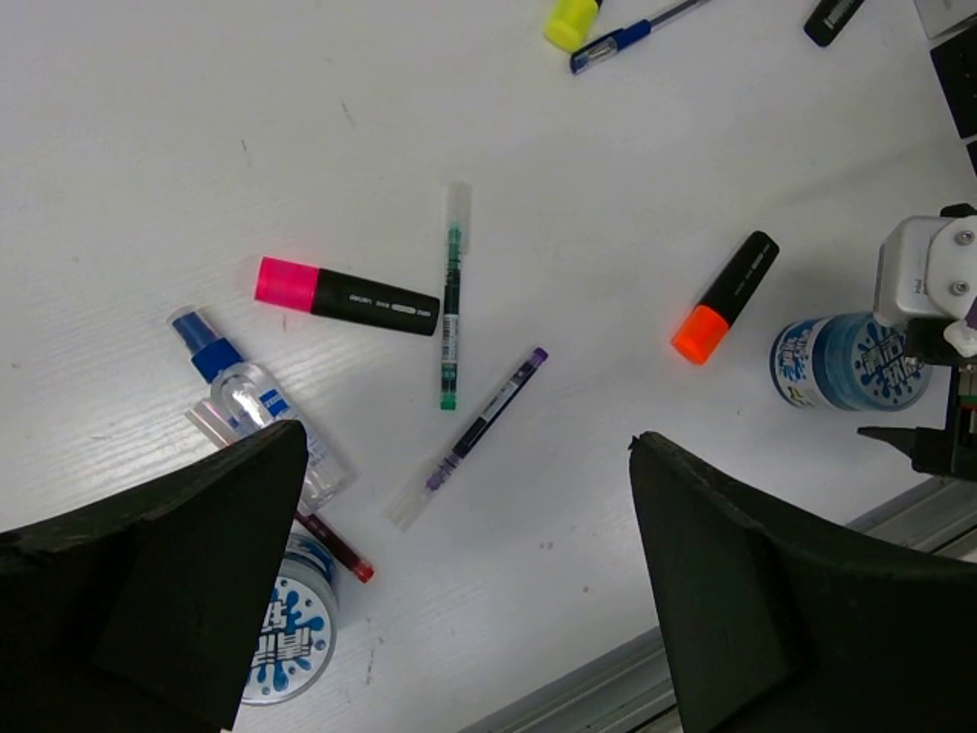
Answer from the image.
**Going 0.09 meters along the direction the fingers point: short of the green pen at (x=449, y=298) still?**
Yes.

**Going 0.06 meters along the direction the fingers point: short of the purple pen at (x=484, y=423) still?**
Yes.

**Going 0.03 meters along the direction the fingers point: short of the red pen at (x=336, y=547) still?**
Yes.

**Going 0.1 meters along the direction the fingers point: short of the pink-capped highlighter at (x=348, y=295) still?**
Yes.

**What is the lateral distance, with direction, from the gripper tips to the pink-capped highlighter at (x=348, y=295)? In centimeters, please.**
Left: 7.6 centimeters.

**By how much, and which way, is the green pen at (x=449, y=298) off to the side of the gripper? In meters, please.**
Left: 0.019 meters.

